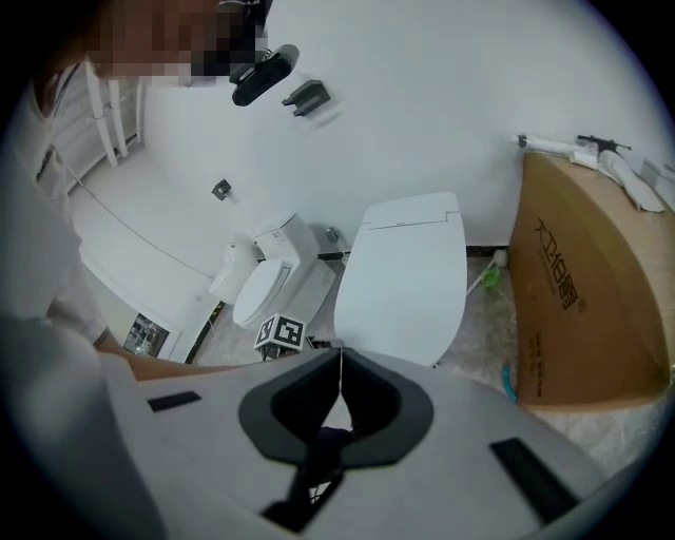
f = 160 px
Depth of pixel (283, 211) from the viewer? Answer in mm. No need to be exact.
955 mm
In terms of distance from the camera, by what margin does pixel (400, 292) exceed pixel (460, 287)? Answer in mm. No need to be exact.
80 mm
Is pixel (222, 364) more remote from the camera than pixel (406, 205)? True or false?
true
